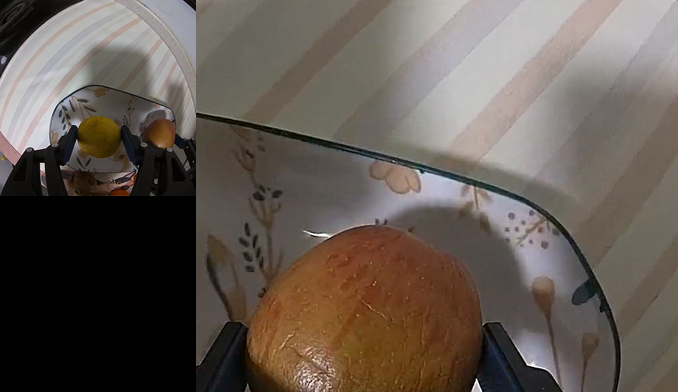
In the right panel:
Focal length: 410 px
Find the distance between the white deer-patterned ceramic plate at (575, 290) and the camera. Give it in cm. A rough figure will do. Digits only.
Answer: 14
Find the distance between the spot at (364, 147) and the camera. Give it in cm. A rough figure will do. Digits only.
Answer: 17
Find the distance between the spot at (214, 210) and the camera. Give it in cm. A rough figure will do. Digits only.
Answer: 16
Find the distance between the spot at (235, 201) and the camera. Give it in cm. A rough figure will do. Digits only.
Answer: 16
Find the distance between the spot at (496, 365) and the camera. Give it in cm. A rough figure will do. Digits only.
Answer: 9
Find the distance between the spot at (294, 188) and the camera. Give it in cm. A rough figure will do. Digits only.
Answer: 15
